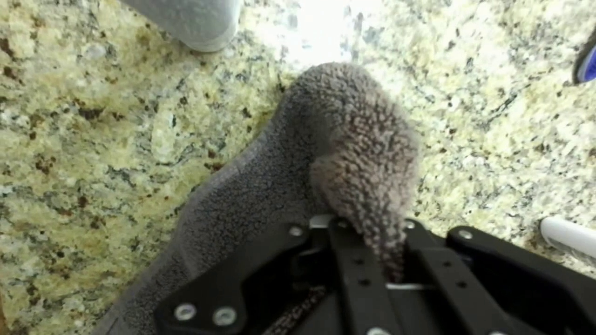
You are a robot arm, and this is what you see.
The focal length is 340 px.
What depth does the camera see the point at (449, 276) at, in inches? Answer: I'd say 3.5in.
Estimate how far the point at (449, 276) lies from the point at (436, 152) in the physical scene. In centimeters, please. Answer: 17.0cm
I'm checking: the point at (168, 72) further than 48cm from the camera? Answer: nope
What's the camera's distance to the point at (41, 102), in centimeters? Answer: 19.2cm from the camera.
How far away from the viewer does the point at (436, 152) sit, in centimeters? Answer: 24.3cm, roughly.
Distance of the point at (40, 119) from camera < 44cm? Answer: yep
